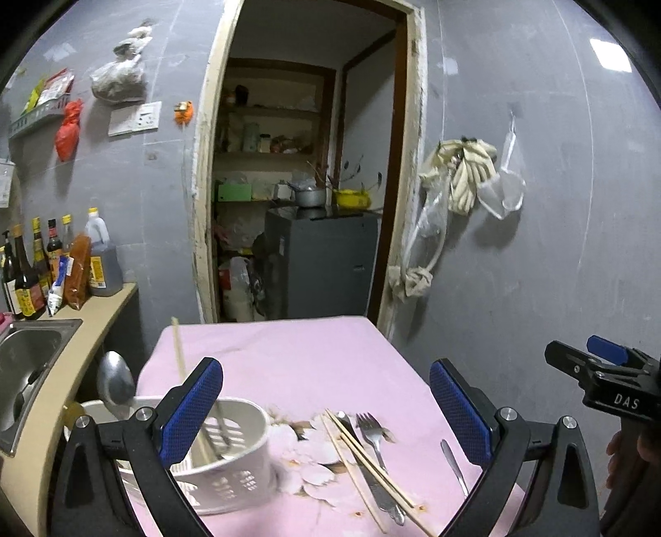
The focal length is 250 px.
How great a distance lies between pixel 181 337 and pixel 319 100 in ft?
6.674

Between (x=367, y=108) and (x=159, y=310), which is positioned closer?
(x=159, y=310)

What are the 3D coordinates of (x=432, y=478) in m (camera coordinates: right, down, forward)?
(0.128, 0.231, 0.224)

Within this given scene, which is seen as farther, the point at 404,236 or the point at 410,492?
the point at 404,236

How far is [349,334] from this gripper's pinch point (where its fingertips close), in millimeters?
406

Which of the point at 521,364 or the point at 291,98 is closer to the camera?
the point at 521,364

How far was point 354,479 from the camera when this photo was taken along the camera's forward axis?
227 millimetres

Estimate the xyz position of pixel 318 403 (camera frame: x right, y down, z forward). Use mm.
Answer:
(-12, 169, 345)

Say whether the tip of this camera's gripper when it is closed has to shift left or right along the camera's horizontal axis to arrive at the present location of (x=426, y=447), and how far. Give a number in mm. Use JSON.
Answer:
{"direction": "right", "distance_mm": 134}

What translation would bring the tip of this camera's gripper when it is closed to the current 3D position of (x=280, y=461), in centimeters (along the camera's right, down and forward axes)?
(-5.4, 17.2, 11.8)

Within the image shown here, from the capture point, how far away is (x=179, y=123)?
0.509 metres

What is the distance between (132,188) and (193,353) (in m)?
0.526

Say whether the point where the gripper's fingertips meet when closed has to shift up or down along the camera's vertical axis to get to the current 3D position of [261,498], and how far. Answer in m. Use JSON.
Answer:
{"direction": "down", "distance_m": 0.185}

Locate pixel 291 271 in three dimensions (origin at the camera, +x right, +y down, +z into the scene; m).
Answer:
(-0.165, -0.077, 1.193)

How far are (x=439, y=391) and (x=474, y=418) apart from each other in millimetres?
29

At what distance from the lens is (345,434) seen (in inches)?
11.54

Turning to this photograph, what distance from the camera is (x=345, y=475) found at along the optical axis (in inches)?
9.24

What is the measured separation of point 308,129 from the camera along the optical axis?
1.811 m

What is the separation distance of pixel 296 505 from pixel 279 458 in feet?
0.225

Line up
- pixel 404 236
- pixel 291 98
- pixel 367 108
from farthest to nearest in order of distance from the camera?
pixel 291 98
pixel 367 108
pixel 404 236

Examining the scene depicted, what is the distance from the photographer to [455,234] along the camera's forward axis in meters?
0.812

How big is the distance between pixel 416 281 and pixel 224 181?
1.566 metres

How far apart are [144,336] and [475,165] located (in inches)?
47.68

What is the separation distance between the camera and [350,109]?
4.928ft

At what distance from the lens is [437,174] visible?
2.400 feet

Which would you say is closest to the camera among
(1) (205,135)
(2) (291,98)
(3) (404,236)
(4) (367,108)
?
(1) (205,135)

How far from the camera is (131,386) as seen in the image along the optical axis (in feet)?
0.531
